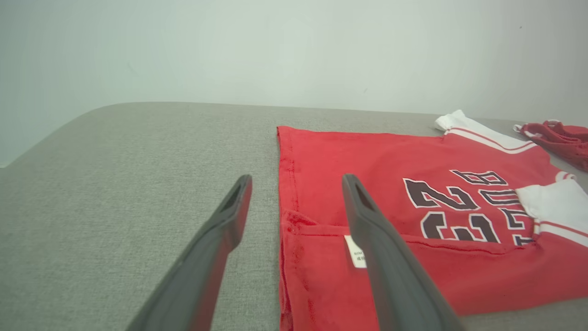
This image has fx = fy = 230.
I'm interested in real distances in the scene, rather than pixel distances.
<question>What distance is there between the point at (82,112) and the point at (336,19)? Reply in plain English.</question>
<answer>Close to 66.9 cm.</answer>
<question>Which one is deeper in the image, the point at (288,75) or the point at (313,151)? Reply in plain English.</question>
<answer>Probably the point at (288,75).</answer>
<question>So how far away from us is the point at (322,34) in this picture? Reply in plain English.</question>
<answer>The point at (322,34) sits about 51.4 cm away.</answer>
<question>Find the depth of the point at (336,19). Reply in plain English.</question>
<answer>Depth: 50.0 cm.</answer>
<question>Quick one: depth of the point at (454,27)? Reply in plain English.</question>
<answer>Its depth is about 52.9 cm.</answer>
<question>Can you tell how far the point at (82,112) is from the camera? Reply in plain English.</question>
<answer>I'd say 54.7 cm.</answer>
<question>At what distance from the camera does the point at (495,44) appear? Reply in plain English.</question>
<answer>Close to 56.3 cm.</answer>
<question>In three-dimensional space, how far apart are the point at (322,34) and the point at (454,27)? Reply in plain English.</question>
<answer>That's roughly 33.3 cm.</answer>
